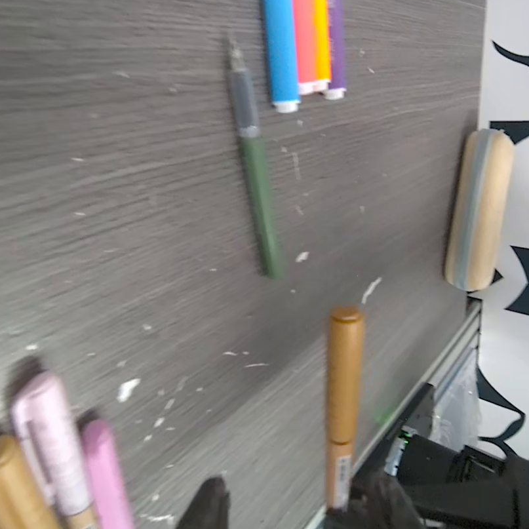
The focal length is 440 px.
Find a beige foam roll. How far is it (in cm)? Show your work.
Location: (486, 150)
Edge pixels: (455, 206), (504, 214)
Size in the image = √((504 - 455)² + (214 - 206)²) = 50 px
True size ≈ 5.7 cm
Depth = focal length · true size / size in the image = 440 · 5.7 / 50 = 50.2 cm
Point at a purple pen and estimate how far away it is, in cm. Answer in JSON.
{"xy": [333, 93], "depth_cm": 27.9}
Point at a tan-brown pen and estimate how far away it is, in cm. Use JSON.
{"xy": [347, 328], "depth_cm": 14.9}
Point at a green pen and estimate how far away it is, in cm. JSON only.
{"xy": [242, 82], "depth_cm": 22.0}
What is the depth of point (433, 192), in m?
0.472
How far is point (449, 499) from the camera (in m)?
0.197
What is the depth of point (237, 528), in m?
0.284
